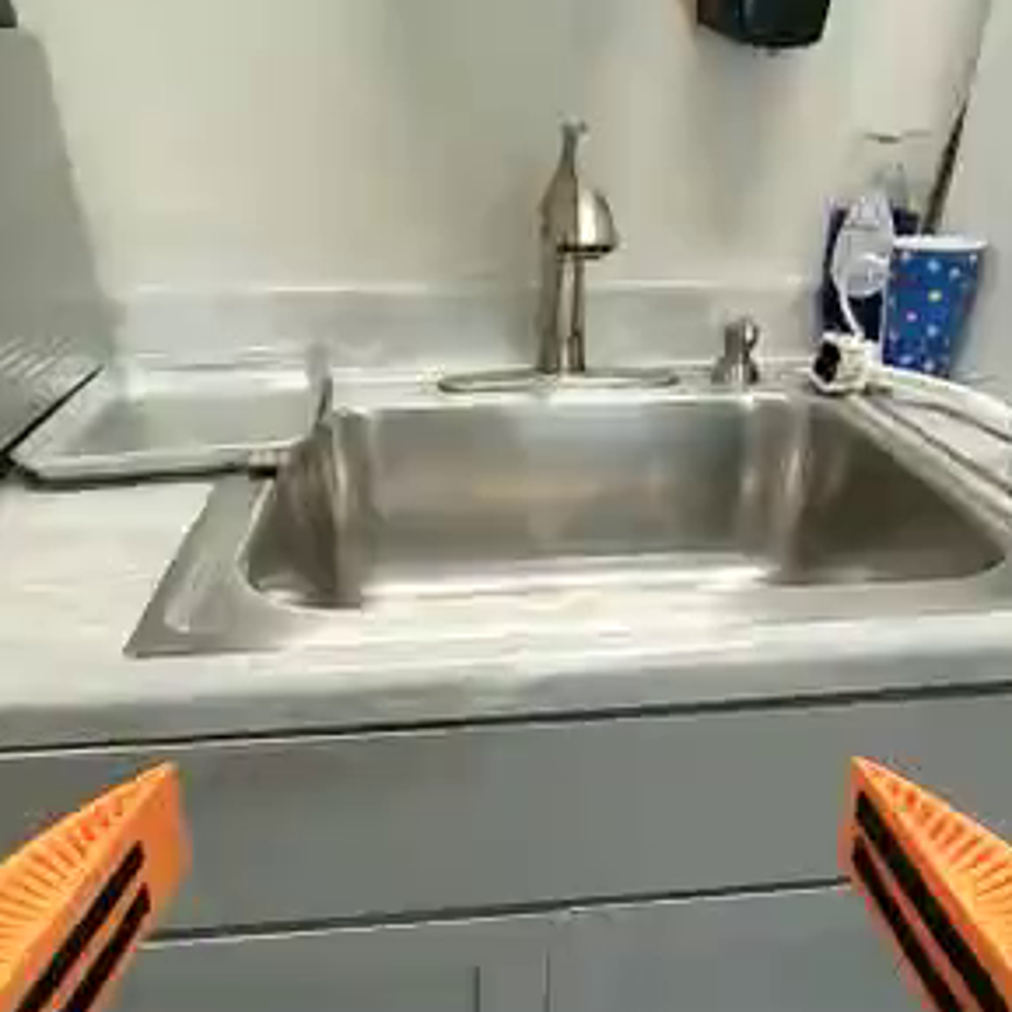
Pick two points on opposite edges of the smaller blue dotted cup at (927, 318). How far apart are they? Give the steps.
Physical size ≈ 12.4 cm
Endpoints: (918, 368), (942, 237)
Size in pixels = √((942 - 918)² + (368 - 237)²) = 133 px
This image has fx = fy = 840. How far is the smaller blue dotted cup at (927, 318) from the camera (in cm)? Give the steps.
Distance from the camera = focal length · physical size / size in pixels = 840 · 12.4 / 133 = 78.3 cm
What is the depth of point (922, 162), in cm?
90.0
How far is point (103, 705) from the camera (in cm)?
44.9
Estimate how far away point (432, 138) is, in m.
0.87
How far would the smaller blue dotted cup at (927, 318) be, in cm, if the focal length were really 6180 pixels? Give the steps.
Distance from the camera = focal length · physical size / size in pixels = 6180 · 12.4 / 133 = 576.2 cm
